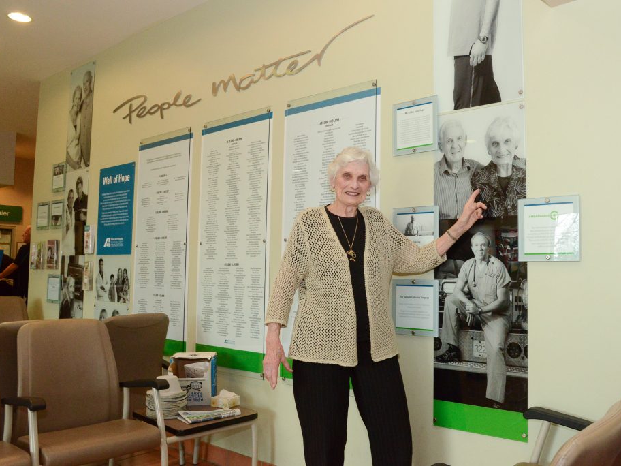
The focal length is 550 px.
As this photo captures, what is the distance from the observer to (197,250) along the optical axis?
375cm

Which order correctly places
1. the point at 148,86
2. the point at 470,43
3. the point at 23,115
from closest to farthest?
the point at 470,43 < the point at 148,86 < the point at 23,115

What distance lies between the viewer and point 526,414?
2038mm

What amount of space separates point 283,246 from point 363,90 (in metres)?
0.98

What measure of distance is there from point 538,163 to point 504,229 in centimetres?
30

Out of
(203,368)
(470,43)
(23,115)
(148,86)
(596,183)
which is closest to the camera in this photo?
(596,183)

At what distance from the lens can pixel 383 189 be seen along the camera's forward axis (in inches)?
107

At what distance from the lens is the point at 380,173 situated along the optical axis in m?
2.74

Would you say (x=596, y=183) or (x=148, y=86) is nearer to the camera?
(x=596, y=183)

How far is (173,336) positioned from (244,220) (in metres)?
1.08

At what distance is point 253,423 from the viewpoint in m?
2.97

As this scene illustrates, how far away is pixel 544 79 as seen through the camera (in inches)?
87.0

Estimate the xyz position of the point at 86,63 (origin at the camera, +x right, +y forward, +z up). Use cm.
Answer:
(-206, 508, 156)

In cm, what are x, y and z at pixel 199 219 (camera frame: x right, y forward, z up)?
(-75, 376, 10)

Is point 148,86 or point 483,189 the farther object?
point 148,86

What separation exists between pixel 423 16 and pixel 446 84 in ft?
1.23

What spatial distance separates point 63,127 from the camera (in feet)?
17.4

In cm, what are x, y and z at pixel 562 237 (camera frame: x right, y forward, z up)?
(98, 211, -2)

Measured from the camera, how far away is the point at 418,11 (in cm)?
263

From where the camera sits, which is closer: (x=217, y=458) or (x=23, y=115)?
(x=217, y=458)

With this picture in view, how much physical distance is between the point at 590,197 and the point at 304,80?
173 cm

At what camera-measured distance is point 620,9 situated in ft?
6.69

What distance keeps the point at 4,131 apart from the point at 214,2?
5.50 meters
